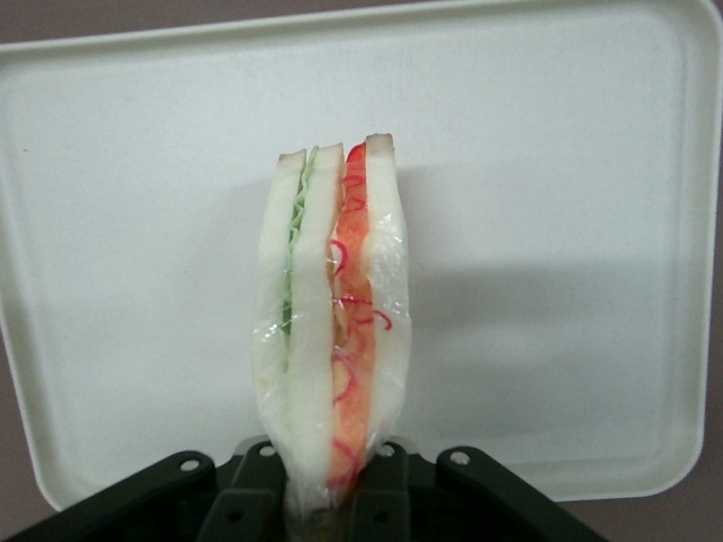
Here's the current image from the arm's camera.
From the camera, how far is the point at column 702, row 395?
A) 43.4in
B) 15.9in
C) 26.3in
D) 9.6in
D

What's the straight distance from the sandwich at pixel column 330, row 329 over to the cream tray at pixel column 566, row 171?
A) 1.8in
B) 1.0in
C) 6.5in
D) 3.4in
C

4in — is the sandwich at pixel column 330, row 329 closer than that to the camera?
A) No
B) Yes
A

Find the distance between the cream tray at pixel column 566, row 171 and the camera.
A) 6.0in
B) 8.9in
B

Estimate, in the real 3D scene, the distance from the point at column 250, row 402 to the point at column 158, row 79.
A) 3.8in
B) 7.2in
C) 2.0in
B

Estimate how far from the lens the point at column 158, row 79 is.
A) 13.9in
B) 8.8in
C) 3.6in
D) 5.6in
B

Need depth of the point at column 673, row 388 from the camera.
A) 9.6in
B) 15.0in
A

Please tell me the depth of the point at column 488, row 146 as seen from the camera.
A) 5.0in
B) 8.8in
B

